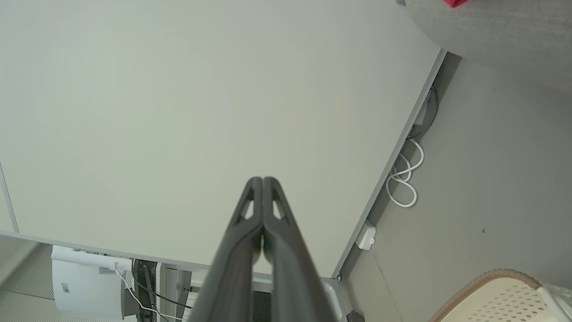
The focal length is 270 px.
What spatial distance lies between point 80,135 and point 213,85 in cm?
39.8

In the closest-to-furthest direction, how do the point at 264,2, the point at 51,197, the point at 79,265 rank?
the point at 264,2, the point at 51,197, the point at 79,265

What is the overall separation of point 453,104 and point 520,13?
1.834 feet

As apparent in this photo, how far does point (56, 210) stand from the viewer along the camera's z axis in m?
0.774

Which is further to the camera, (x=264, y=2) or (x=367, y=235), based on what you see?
(x=367, y=235)

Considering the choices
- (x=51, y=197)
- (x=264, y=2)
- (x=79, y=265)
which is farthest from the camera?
(x=79, y=265)

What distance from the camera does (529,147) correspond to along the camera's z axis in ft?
1.648

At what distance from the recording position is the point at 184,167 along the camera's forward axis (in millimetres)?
751

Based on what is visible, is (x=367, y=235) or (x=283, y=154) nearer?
(x=283, y=154)

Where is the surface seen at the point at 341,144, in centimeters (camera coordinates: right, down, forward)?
(15.5, -4.7, 76.7)

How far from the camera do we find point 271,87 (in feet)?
2.215

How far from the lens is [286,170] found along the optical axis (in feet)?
2.582

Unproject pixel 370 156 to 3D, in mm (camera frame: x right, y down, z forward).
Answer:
(247, -13, 794)

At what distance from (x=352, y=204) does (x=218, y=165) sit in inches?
17.53

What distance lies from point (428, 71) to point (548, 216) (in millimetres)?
412

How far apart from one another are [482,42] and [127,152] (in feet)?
2.583

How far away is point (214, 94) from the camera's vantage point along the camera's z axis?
0.667 metres

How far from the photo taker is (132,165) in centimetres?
73.1

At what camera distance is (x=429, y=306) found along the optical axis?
64.4cm

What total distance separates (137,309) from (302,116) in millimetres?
1178

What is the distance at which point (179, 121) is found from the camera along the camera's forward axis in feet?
2.253

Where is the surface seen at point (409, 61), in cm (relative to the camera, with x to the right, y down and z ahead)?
(30.5, -24.8, 68.1)

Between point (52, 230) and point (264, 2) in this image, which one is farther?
point (52, 230)
